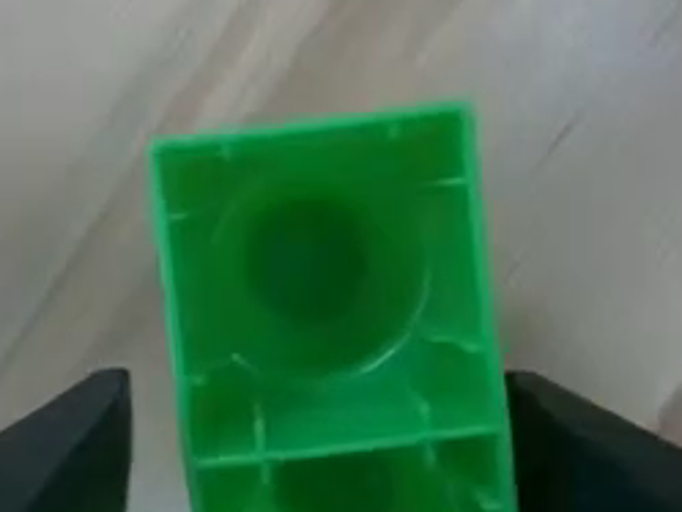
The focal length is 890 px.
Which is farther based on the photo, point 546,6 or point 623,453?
point 546,6

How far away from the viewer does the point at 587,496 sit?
86mm

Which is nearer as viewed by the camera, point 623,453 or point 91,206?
point 623,453

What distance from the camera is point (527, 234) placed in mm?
123

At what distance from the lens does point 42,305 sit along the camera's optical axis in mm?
117

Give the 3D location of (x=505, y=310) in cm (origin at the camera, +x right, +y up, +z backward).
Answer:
(2.2, -0.7, -12.4)

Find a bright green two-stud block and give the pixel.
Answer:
[324, 390]

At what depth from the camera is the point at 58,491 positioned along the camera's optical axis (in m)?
0.073

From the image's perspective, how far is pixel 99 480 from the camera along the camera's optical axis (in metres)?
0.086

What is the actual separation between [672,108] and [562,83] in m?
0.015

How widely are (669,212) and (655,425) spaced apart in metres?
0.029

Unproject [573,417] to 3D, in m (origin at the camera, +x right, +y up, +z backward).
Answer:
(0.024, -0.017, -0.094)

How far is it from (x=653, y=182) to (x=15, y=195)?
0.086 m

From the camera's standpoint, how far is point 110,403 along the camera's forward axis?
92 mm

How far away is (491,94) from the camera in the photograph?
0.122 meters

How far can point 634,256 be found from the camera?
12.5 cm
